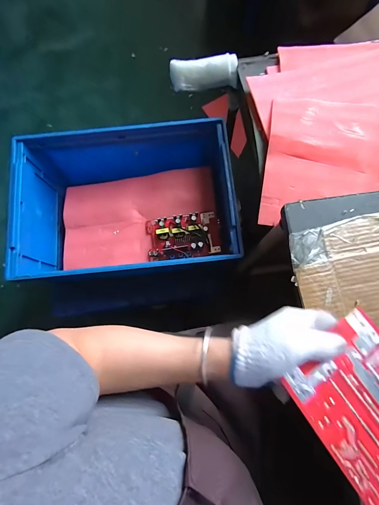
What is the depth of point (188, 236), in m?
0.723
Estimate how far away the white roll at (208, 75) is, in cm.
62.0
